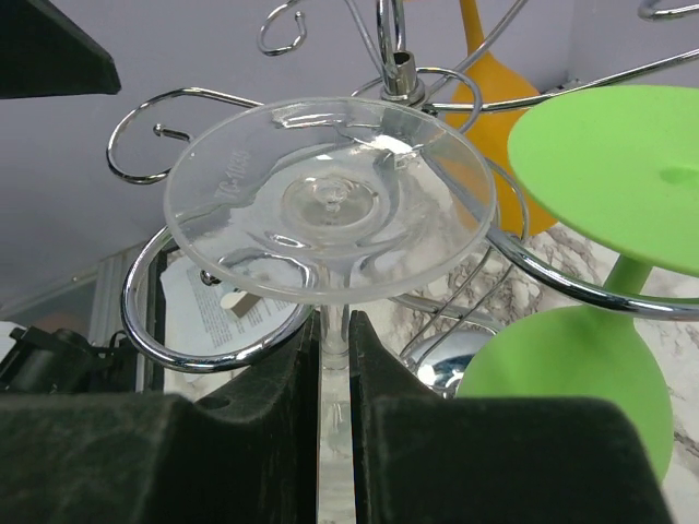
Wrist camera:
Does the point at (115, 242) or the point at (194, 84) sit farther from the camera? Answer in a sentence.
The point at (115, 242) lies farther out.
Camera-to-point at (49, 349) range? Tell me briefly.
Looks like 0.414m.
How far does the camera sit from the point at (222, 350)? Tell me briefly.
Approximately 0.520m.
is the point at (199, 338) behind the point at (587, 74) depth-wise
no
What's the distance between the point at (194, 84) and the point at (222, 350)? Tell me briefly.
About 0.343m, straight-line.
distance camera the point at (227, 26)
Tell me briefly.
Estimated at 0.514m.
